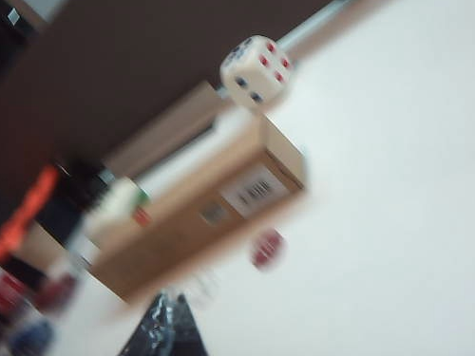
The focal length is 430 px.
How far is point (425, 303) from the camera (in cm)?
25.7
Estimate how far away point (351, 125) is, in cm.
45.0
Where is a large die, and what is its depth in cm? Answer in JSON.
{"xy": [256, 70], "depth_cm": 62.6}
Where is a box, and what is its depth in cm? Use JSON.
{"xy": [254, 176], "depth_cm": 43.0}
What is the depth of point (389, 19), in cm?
57.1
